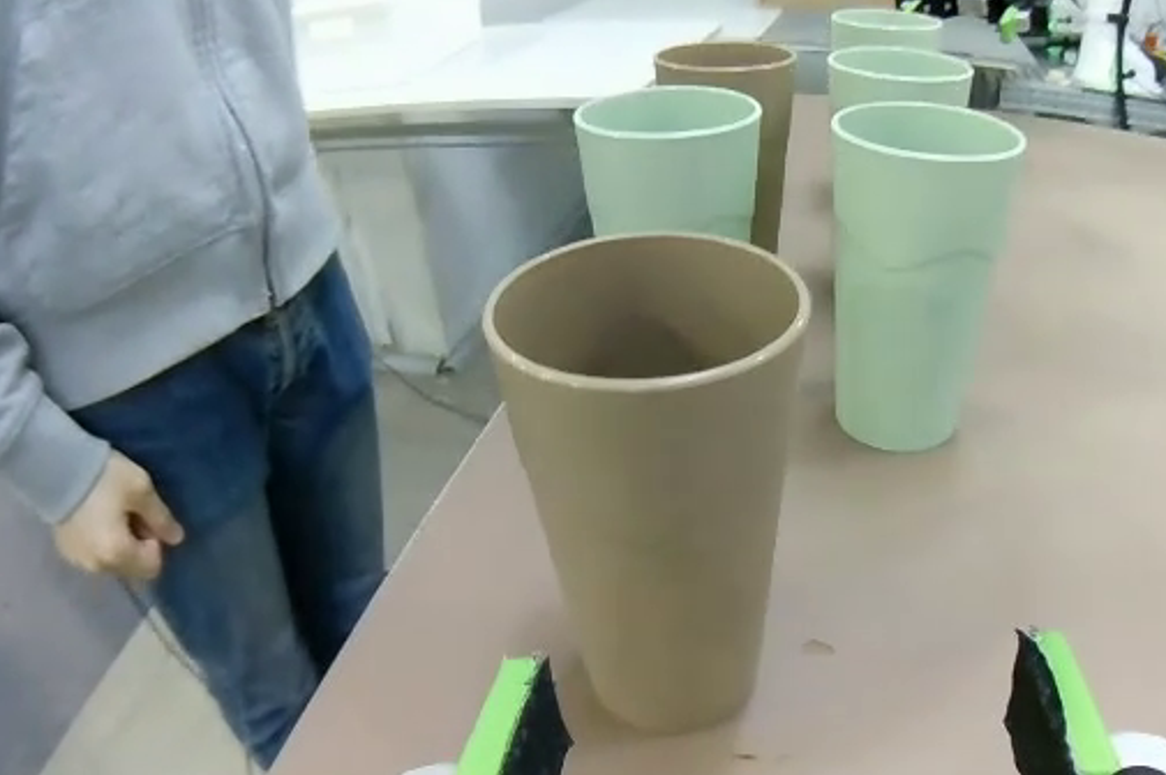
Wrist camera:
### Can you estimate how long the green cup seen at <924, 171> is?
about 6.8 inches

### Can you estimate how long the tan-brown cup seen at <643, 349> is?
about 5.9 inches

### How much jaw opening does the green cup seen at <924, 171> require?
about 2.8 inches

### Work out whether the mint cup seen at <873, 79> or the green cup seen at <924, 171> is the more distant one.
the mint cup

